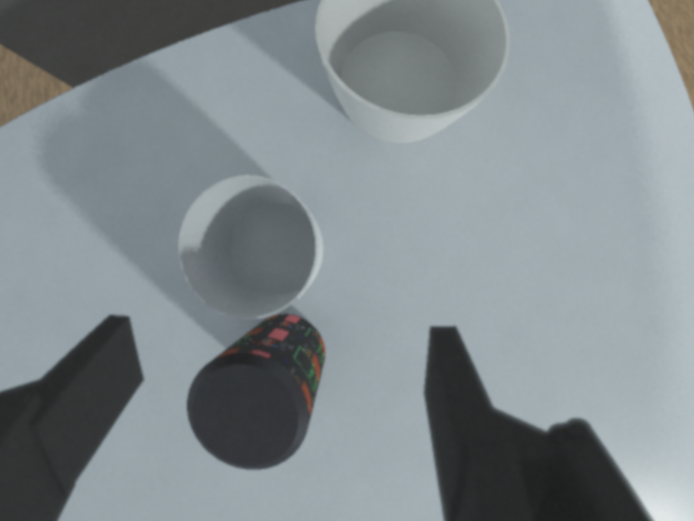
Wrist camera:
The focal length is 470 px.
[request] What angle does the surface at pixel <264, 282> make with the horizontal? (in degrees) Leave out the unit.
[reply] 0
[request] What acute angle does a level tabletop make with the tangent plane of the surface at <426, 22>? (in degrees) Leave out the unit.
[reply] 83
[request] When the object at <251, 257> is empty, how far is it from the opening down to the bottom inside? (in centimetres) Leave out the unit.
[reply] 9
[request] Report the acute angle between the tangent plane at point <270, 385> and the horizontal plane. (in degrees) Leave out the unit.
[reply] 0
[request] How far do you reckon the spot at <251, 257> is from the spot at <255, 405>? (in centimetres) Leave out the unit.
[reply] 14
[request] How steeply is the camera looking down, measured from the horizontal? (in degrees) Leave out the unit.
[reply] 89
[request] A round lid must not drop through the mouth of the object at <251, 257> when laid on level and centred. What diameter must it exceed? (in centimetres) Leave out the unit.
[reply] 7
